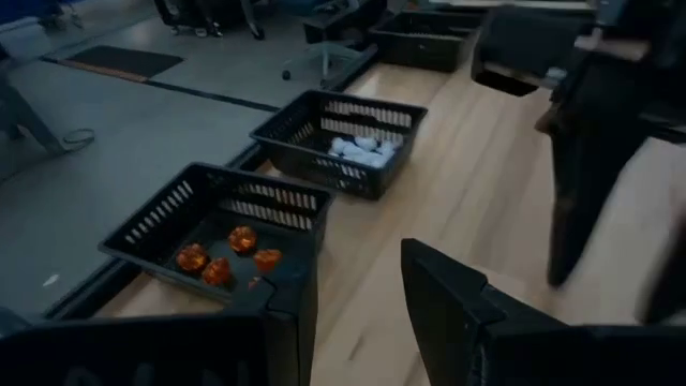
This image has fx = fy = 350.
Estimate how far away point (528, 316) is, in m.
0.062
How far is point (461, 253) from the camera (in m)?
0.282
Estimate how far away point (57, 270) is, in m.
1.429
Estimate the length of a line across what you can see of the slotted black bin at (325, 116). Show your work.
True size: about 15.2 cm
Edge pixels: (270, 119), (409, 156)
Size in the image = sqrt((409 - 270)^2 + (156 - 119)^2) = 144 px
